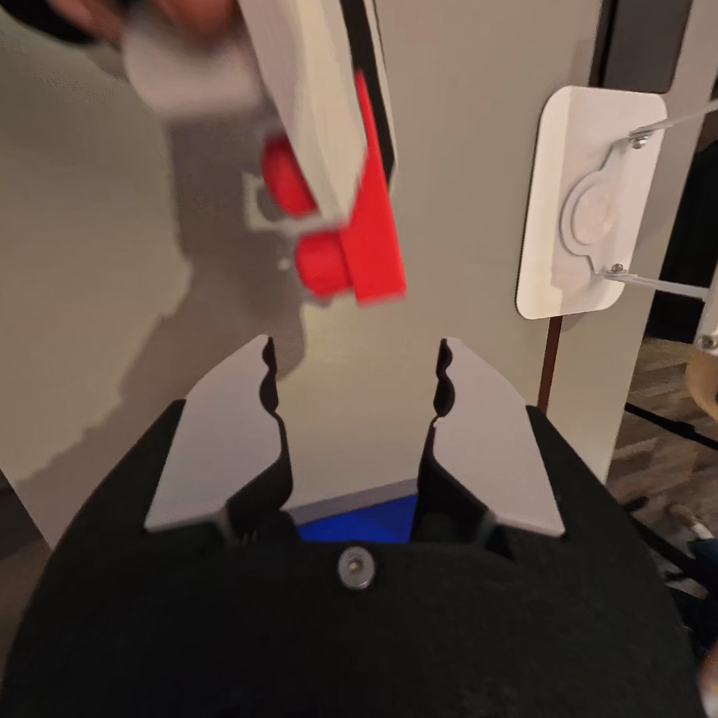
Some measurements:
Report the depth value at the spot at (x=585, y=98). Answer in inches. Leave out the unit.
11.6
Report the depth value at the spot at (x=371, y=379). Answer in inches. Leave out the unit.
13.2
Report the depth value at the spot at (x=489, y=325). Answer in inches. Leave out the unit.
14.1
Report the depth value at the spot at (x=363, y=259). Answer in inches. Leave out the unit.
4.1
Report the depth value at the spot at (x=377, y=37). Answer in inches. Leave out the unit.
4.4
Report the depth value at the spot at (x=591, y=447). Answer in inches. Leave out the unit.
19.4
